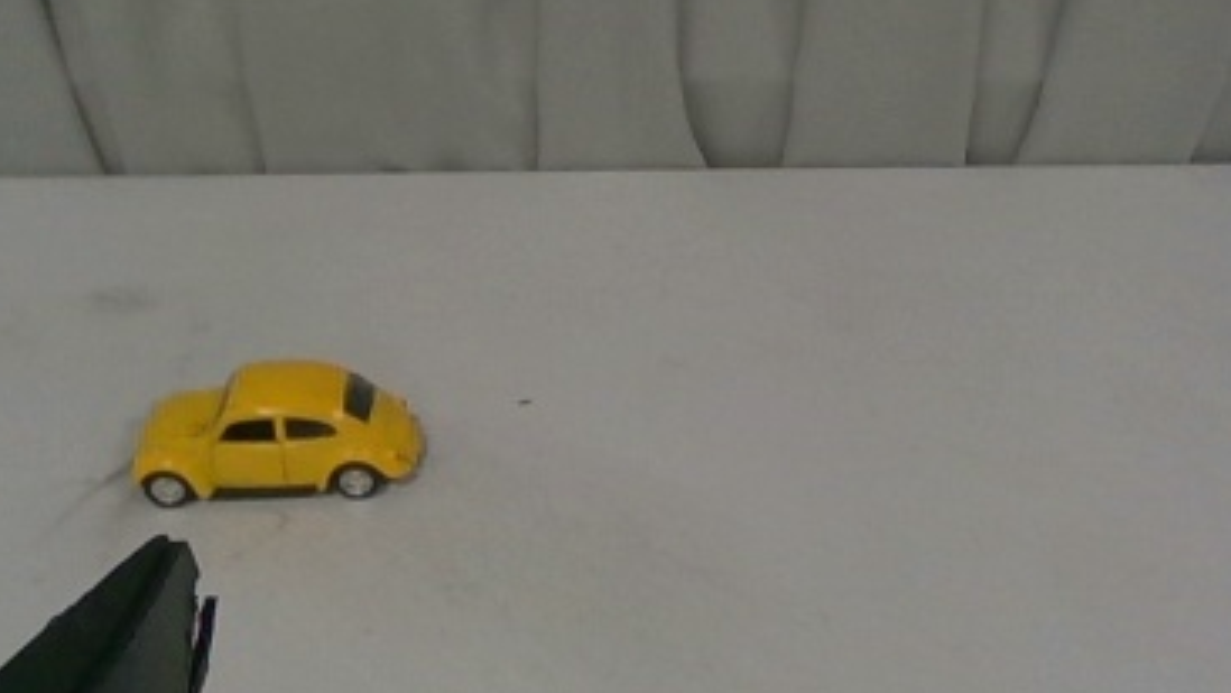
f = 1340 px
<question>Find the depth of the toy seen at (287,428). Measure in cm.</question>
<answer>The depth of the toy seen at (287,428) is 46.6 cm.</answer>
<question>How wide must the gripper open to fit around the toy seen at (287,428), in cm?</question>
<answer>The toy seen at (287,428) has a width of 4.7 cm.</answer>
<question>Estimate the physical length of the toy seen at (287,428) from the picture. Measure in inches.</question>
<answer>At its longest, the toy seen at (287,428) measures roughly 3.8 in.</answer>
